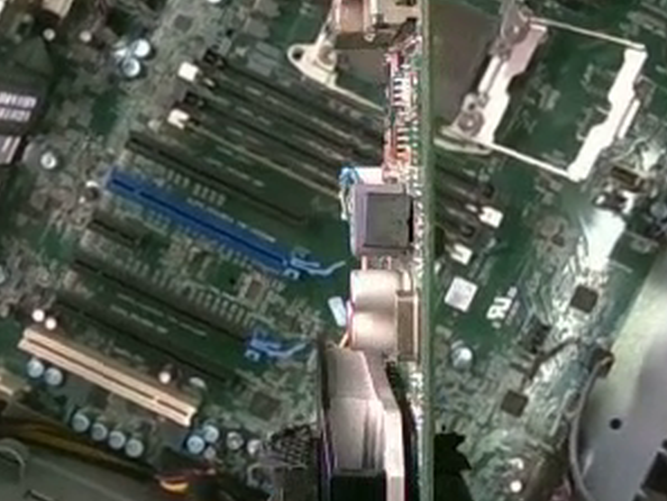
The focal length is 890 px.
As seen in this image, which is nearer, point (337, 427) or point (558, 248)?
point (337, 427)

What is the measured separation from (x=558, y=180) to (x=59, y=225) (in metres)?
0.231

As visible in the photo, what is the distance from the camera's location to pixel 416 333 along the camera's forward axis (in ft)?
0.450

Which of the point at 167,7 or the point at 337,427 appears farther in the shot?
the point at 167,7

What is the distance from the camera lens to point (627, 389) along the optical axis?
43.5cm

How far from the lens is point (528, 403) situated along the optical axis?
0.420 m

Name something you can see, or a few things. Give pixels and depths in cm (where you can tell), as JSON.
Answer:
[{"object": "gpu", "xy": [416, 201]}, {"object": "motherboard", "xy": [160, 111], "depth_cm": 40.1}]

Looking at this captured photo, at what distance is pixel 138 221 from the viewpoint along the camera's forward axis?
407mm

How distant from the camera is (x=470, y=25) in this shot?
398mm

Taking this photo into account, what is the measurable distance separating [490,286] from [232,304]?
4.73 inches

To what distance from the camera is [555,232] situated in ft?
1.350

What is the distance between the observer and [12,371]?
413mm

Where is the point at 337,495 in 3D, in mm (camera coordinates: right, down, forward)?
(1, 34, 123)

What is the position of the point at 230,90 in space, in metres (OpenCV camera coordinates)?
(-0.047, -0.072, 0.398)

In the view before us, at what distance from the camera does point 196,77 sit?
38.4 centimetres

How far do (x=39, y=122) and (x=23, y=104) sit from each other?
27 millimetres

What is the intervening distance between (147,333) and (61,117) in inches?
4.21
